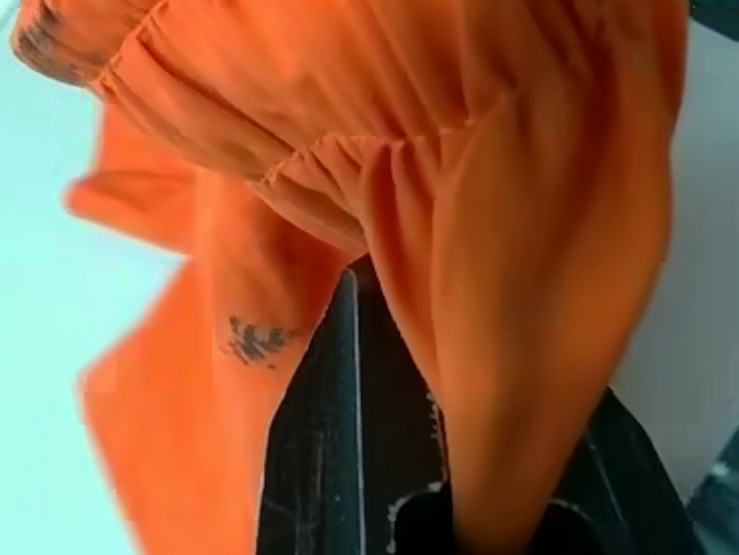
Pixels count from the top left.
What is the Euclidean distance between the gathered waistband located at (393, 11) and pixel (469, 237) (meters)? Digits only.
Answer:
0.018
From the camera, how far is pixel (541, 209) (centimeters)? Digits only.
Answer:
6.1
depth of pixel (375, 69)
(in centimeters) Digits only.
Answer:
6.3
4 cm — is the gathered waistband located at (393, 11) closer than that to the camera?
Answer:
no
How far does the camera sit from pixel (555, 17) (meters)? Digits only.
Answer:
0.060
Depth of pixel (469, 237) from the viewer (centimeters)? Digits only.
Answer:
6.1
